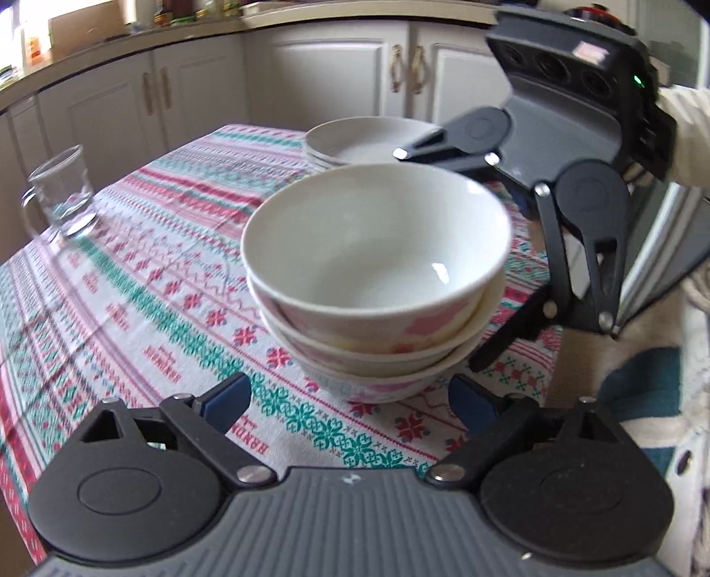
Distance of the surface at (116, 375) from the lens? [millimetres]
173 millimetres

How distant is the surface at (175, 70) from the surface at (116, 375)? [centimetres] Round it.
103 centimetres

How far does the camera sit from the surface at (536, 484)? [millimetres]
49 millimetres

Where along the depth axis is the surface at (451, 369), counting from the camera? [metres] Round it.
0.18 metres

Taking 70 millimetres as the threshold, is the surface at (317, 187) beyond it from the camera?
yes

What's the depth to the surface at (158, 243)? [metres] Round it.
0.27 metres

